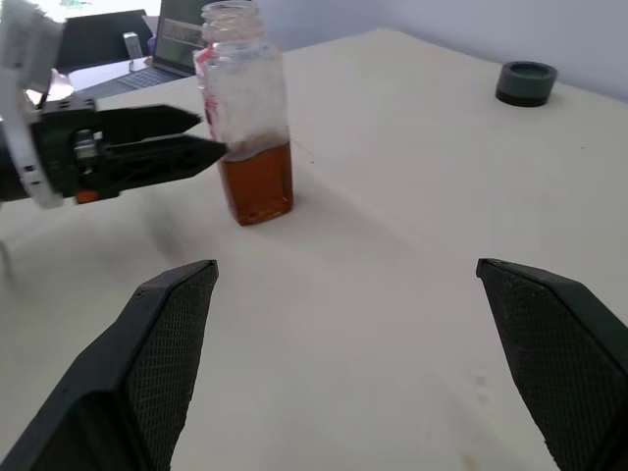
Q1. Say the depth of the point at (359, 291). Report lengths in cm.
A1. 26.8 centimetres

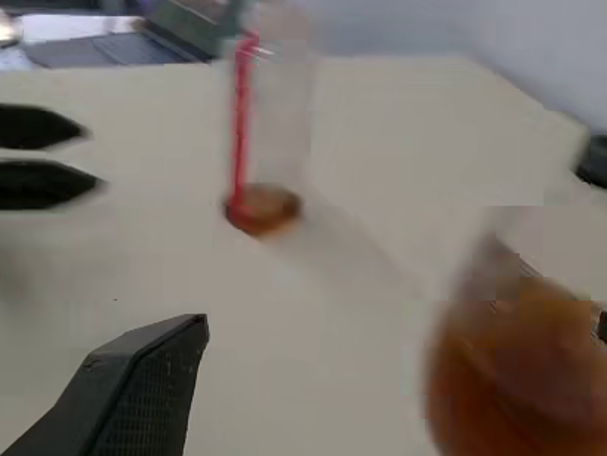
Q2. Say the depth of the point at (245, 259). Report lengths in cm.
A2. 40.8 centimetres

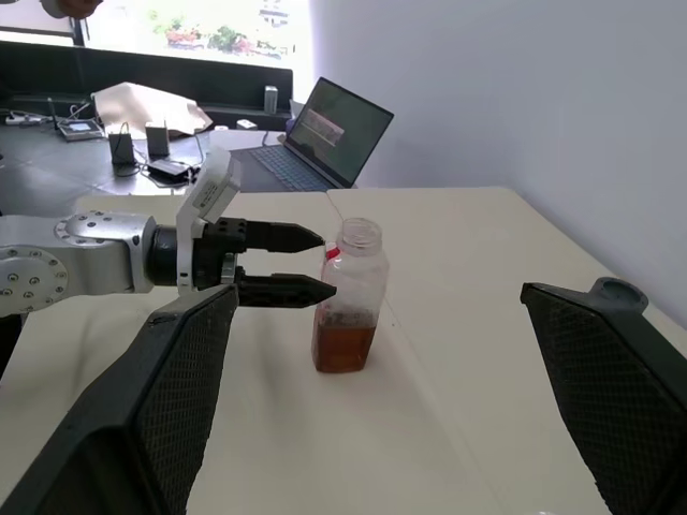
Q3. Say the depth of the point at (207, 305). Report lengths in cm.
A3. 8.4 centimetres

